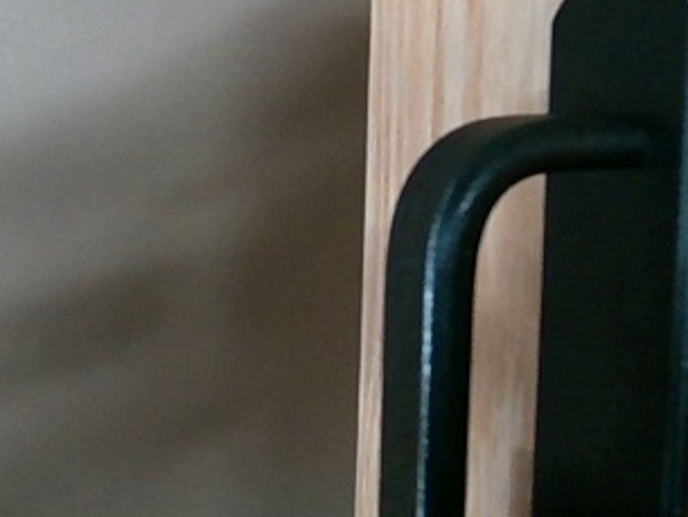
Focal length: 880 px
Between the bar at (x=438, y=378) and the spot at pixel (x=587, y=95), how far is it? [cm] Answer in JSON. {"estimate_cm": 4.9}
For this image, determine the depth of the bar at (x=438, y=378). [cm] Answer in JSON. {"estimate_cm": 11.3}
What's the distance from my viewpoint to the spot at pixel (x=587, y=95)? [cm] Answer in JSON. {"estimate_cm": 13.2}
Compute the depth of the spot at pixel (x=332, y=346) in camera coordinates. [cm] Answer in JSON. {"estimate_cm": 39.2}
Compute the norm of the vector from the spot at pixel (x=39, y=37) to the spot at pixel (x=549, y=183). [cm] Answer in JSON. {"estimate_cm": 23.6}
